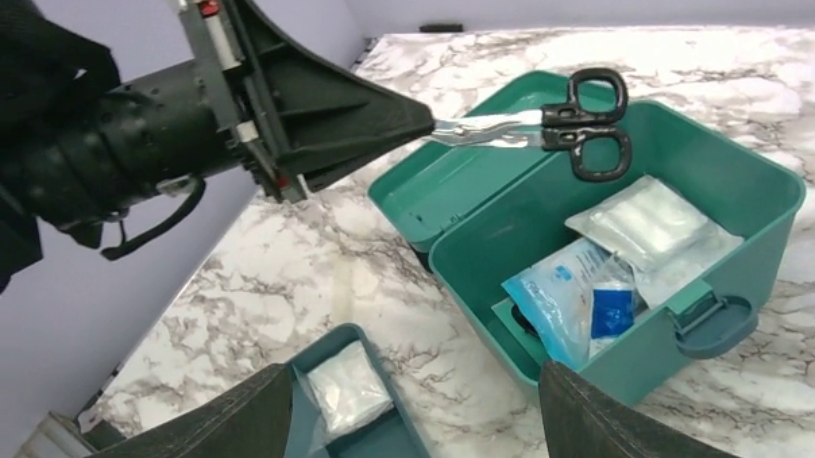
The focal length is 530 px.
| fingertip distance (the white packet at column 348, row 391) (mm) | 368 |
